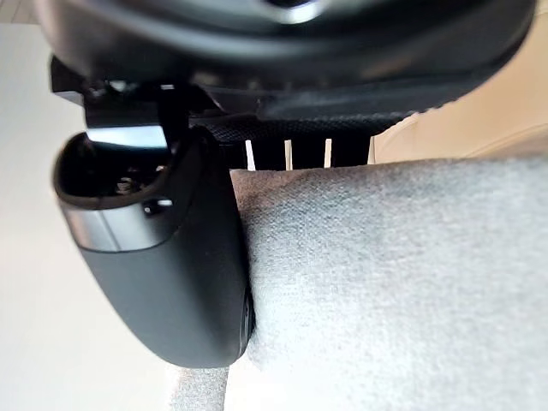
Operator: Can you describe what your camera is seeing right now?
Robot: I see a soft, fabric-covered item on the right, with a dark rounded part with a metallic band to its left. A large black shape, out of focus, fills the top of the view. The surface at the left is pale, and there is a beige area at the upper right.
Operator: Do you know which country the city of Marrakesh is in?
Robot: Marrakesh is in Morocco.
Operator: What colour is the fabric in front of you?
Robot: The fabric is light grey.
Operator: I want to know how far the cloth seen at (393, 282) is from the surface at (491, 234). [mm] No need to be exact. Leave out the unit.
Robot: 27
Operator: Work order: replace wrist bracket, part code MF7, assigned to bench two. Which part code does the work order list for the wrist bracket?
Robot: MF7
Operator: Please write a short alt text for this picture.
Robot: Close-up of black gripper parts beside soft fabric
